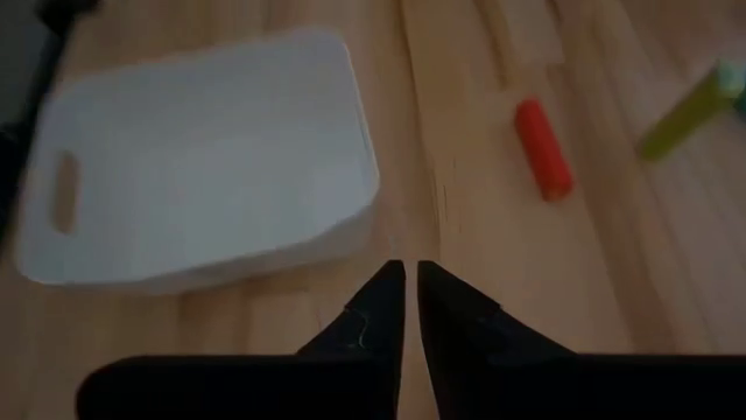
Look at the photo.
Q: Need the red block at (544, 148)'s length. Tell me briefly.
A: Around 79mm long.
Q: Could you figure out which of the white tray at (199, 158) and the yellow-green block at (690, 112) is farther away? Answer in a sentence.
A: The more distant is the white tray.
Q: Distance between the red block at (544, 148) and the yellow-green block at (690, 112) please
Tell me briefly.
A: Roughly 88mm in a straight line.
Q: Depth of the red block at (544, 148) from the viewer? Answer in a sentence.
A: That's 271mm.
